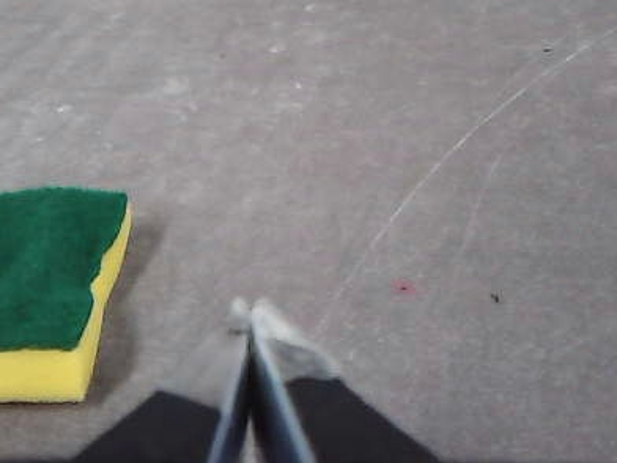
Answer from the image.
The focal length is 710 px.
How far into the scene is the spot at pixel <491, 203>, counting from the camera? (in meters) Somewhere near 0.358 meters.
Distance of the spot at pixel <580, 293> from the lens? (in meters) 0.308 meters.
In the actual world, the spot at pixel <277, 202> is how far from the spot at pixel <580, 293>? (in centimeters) It's about 14.7 centimeters.
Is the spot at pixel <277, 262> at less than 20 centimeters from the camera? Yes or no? No.
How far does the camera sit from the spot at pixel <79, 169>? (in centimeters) It's about 40.2 centimeters away.
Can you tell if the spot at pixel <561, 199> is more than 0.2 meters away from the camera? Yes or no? Yes.
